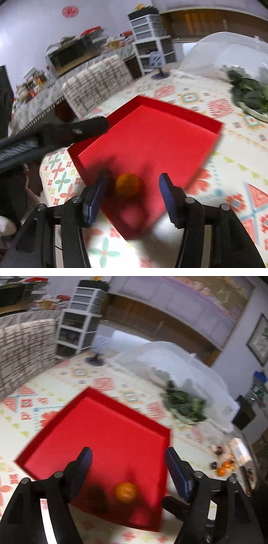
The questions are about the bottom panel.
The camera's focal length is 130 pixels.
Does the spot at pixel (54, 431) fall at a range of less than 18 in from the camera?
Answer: yep
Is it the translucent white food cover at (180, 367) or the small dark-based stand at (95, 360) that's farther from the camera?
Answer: translucent white food cover
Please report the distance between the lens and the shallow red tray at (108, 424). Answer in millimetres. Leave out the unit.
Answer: 271
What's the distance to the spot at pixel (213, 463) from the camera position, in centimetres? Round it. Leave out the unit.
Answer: 31
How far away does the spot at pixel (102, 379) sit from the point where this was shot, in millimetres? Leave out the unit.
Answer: 395
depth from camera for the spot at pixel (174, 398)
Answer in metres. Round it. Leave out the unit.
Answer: 0.44
